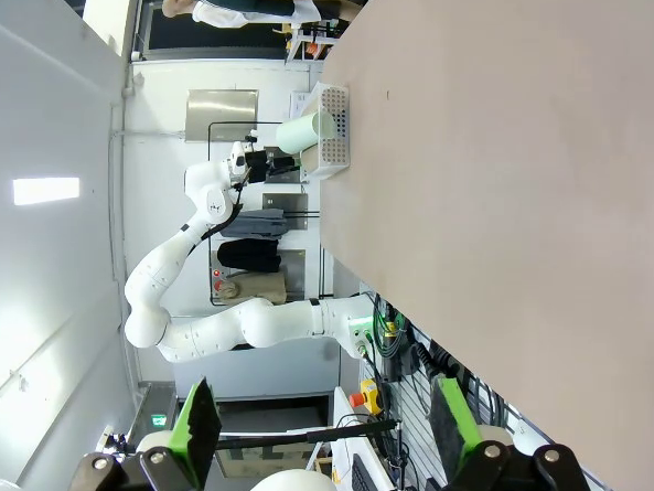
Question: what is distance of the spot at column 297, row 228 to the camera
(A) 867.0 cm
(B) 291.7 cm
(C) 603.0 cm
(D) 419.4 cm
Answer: (D) 419.4 cm

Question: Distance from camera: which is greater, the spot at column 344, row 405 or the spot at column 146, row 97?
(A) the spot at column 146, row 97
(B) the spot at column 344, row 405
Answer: (A) the spot at column 146, row 97

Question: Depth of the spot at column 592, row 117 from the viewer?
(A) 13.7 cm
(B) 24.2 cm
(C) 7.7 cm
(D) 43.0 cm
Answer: (B) 24.2 cm

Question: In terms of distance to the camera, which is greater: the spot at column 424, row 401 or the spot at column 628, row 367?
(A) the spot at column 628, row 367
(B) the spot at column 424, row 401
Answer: (B) the spot at column 424, row 401

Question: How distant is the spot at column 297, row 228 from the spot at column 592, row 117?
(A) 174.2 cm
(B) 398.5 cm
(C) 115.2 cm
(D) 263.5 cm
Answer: (B) 398.5 cm

